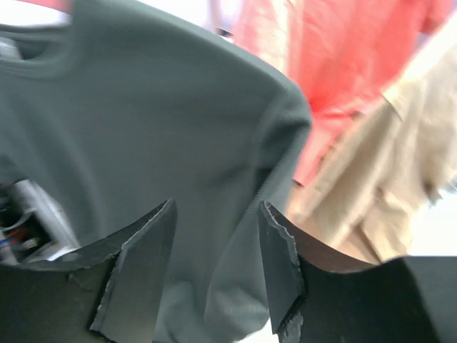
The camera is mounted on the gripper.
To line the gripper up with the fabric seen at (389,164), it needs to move 7.2 in to the right.
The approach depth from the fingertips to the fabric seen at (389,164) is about 4.8 in.
